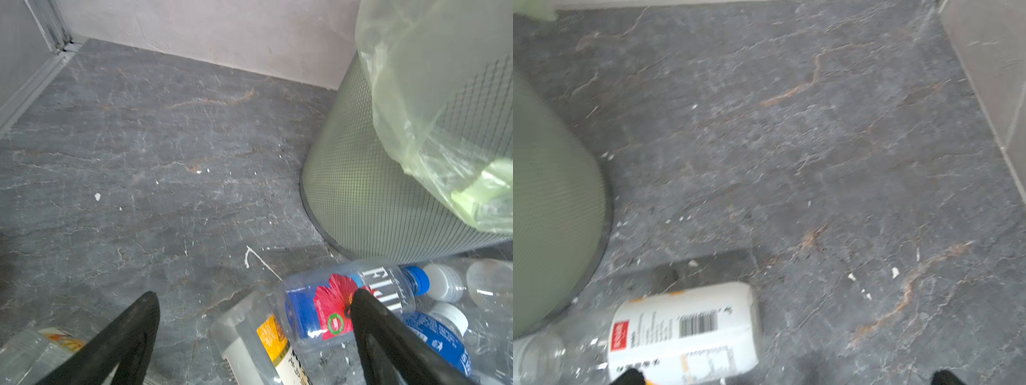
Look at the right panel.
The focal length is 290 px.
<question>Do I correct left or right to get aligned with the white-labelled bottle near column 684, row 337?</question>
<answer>Left.</answer>
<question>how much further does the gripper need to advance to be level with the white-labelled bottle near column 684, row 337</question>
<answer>Around 0.087 metres.</answer>
